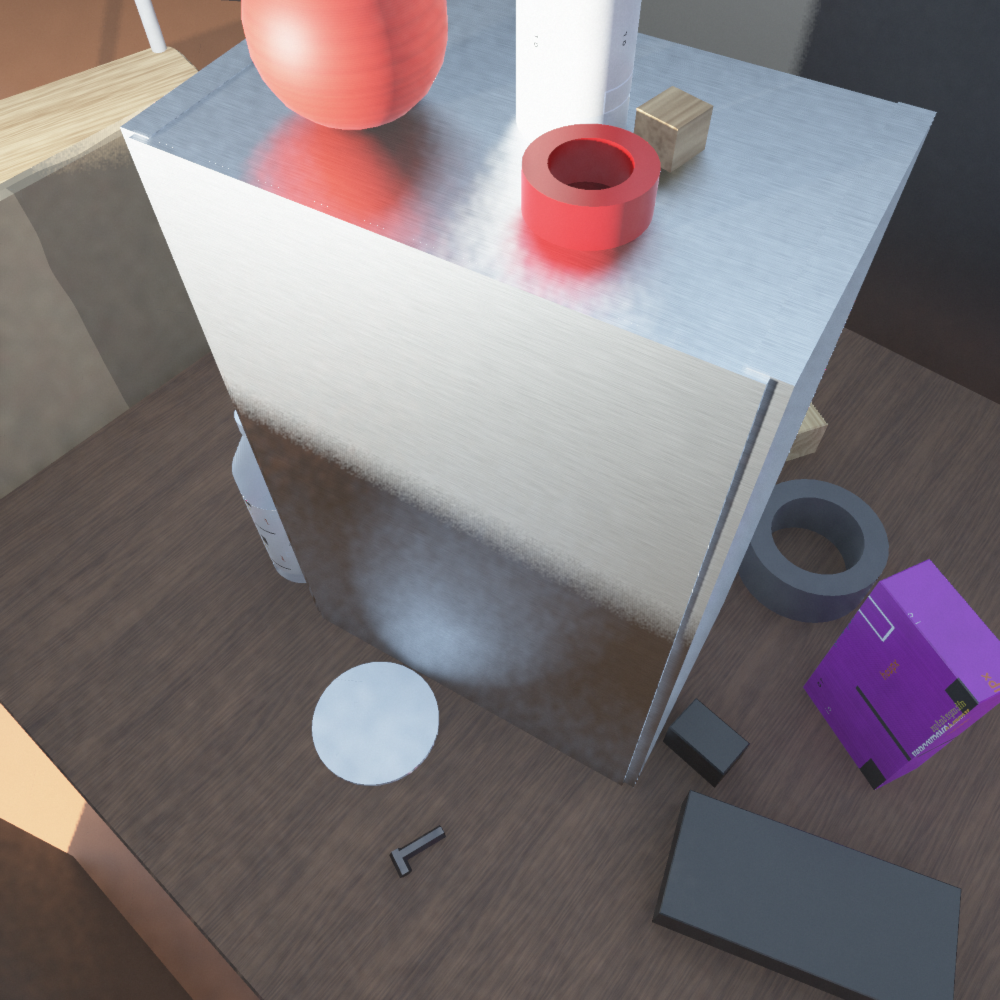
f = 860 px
(1) Find the distance between the point at 582,209 and the block at 705,742. (Unit: metres)
Solution: 0.448m
(2) Along the viewing direction, how far away is the block at 705,742 in metres?
Solution: 0.629m
(3) What's the as-the-crow-flies distance from the box at 808,906 to the hex key at 414,849 in metres?
Solution: 0.269m
(4) Tell me whether the point at 374,60 is closer to the camera than the hex key at 414,849.
Solution: Yes
(5) Q: distance between the point at 37,424 and the point at 374,60 in metres?
Solution: 0.634m
(6) What depth does the camera see the point at 629,240 at in metres?
Solution: 0.317m
